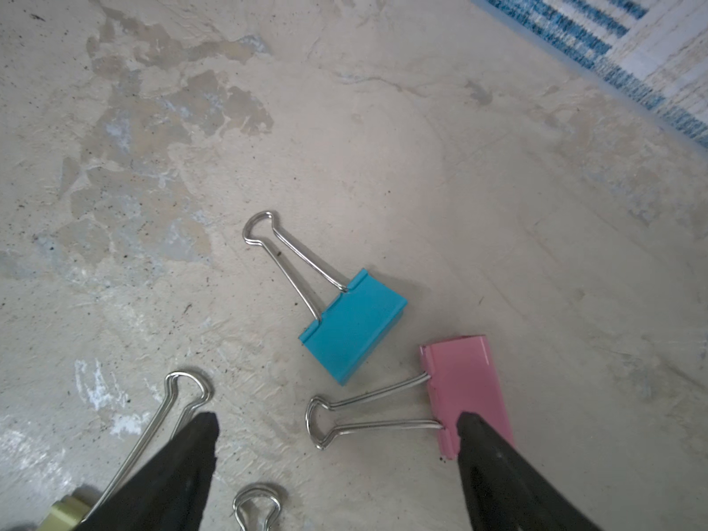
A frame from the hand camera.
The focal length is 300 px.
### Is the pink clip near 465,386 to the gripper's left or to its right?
Right for the pink clip near 465,386.

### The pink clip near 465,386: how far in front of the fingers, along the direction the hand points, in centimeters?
Still 4.5cm.

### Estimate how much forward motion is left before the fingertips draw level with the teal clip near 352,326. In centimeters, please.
Approx. 5.9cm.

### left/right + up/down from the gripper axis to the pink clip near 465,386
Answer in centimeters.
Move the gripper 6.2cm right and 2.9cm down.

